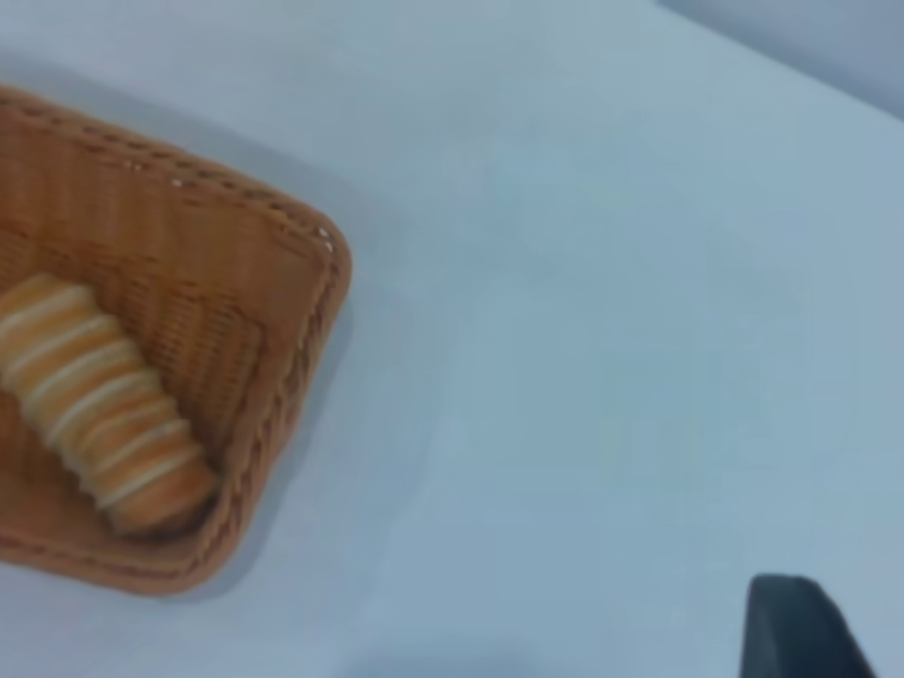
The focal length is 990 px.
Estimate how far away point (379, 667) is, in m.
0.537
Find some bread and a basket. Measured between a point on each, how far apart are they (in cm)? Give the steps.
Bread: at (87, 388), depth ≈ 49.0 cm
Basket: at (225, 277), depth ≈ 54.3 cm
Offset in the image plane ≈ 8.1 cm
Depth offset = 54.3 − 49.0 = 5.3 cm
Straight-line distance = √(offset in the image plane² + depth offset²) = √(8.1² + 5.3²) = 9.7 cm
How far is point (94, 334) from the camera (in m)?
0.501
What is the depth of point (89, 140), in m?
0.484
